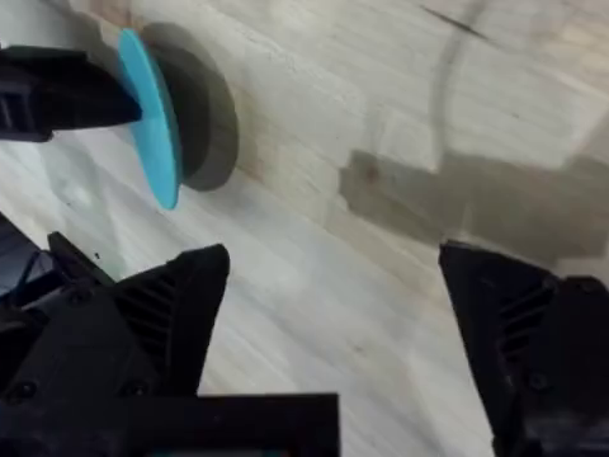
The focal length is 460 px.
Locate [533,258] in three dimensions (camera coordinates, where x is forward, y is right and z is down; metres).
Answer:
(0.208, 0.105, 0.014)

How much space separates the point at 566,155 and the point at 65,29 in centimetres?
36.2

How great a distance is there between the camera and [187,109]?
0.32m

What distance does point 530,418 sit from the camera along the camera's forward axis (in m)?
0.13

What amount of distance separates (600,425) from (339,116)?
17.4cm

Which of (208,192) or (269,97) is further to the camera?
(208,192)

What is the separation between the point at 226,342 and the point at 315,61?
27.6 centimetres

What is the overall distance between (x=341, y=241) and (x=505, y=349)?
13.4cm

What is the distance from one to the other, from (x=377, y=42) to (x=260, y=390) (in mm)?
325

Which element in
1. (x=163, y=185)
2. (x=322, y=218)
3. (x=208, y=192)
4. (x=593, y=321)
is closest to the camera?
(x=593, y=321)

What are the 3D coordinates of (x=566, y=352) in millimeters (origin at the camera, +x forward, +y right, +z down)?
(147, 86, 40)

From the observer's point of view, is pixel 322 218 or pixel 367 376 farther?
pixel 367 376

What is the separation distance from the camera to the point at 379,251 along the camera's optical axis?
0.26 m

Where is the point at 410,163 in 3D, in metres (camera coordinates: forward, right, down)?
(0.227, 0.052, -0.032)

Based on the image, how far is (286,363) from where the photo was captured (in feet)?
1.24

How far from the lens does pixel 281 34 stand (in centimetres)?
24.2

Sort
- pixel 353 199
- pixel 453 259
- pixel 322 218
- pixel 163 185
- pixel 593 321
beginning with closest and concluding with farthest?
1. pixel 593 321
2. pixel 453 259
3. pixel 353 199
4. pixel 322 218
5. pixel 163 185

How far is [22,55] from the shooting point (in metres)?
0.33

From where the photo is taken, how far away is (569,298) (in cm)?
16.3

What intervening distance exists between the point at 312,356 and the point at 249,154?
0.520 ft

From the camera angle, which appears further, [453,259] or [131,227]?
[131,227]

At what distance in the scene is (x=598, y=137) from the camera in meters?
0.17

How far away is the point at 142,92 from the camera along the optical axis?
0.32 m
